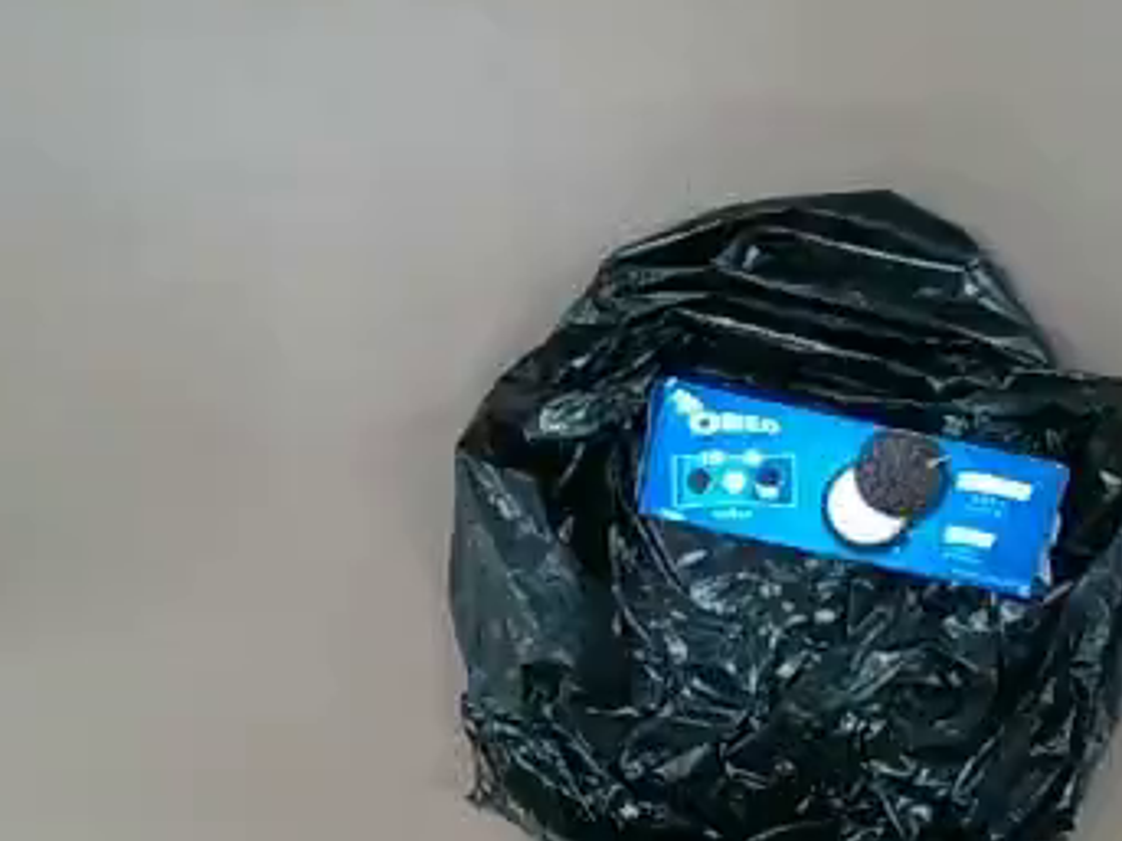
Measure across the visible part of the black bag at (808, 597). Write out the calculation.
Physical size ≈ 33.0 cm
Edge pixels: (533, 352), (1071, 830)
Size in pixels = √((1071 − 533)² + (830 − 352)²) = 720 px
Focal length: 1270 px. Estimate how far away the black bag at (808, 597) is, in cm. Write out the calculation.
Depth = focal length × physical size ÷ size in pixels = 1270 × 33.0 ÷ 720 = 58.2 cm
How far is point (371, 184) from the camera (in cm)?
58.9
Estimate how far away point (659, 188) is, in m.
0.580
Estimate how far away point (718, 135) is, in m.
0.573
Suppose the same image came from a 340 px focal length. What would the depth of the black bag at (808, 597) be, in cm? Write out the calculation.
Depth = focal length × physical size ÷ size in pixels = 340 × 33.0 ÷ 720 = 15.6 cm
